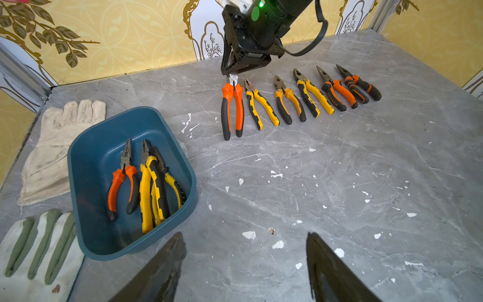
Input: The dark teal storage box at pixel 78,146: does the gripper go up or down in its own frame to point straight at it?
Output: Down.
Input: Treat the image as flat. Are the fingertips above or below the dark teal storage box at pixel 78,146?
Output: Below.
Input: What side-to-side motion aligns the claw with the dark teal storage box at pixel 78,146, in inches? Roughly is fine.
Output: Left 12 inches.
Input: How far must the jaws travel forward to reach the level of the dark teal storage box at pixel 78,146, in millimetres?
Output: 214 millimetres.
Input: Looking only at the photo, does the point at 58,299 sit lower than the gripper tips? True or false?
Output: True.
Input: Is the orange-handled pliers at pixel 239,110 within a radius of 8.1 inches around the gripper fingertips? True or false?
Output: False.
